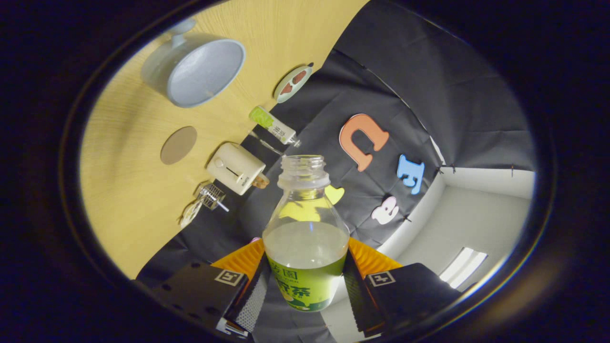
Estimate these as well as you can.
> what is distance of the small white box at 235,167 to the camera
About 44.7 centimetres.
> Between the small white box at 235,167 and the bottle at 305,237, what's the distance?
About 42.8 centimetres.
> Can you tell how far pixel 268,267 is from the camera?
About 10.4 centimetres.
> The bottle at 305,237 and pixel 213,236: which of them is farther from the lens?
Pixel 213,236.
> From where this photo was taken, how far away is pixel 321,97?
About 69.6 centimetres.
> Any idea how far pixel 321,97 is from pixel 268,267?
About 80.9 centimetres.
> Could you estimate how far pixel 363,86 is from the camera?
About 70.3 centimetres.
